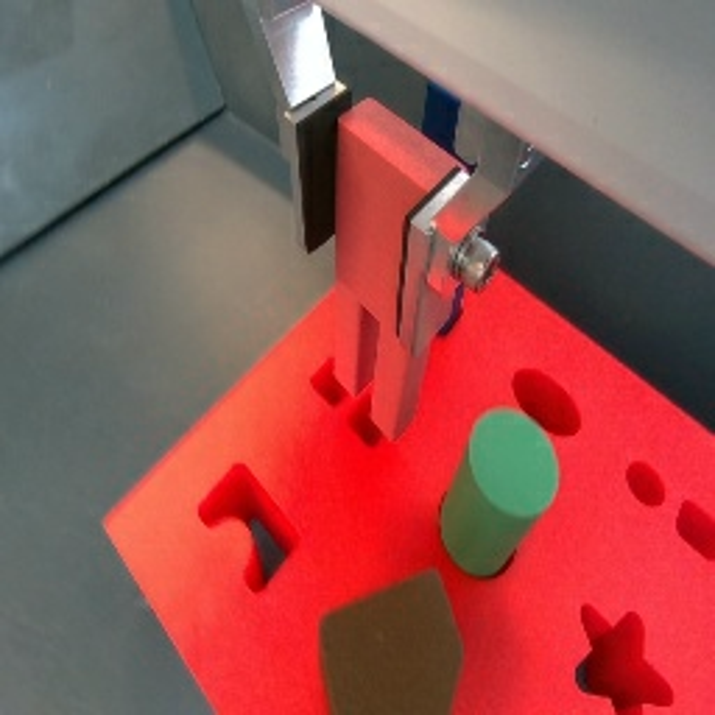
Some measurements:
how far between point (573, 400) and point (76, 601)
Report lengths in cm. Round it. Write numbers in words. Twenty-seven centimetres.
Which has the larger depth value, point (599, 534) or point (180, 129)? Point (180, 129).
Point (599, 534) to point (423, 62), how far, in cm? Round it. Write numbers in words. Eighteen centimetres.
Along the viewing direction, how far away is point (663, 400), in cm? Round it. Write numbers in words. Twenty-three centimetres.
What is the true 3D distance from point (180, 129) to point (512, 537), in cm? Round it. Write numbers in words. Thirty-eight centimetres.
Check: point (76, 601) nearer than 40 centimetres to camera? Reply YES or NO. YES.
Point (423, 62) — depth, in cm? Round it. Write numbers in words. Eight centimetres.
